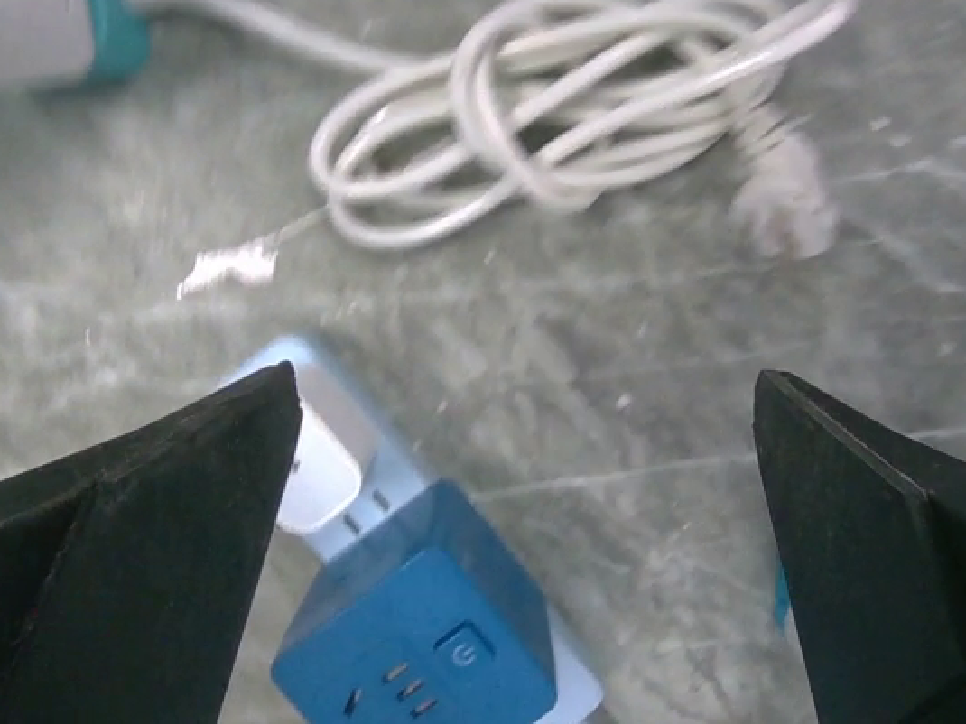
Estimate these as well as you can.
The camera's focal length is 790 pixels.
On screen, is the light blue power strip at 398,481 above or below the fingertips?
below

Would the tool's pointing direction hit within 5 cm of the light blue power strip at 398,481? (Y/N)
N

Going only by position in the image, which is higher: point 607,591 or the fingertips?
the fingertips

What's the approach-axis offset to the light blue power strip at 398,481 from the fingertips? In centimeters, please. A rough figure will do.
around 4 cm

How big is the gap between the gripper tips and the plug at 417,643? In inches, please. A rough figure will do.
around 4 in

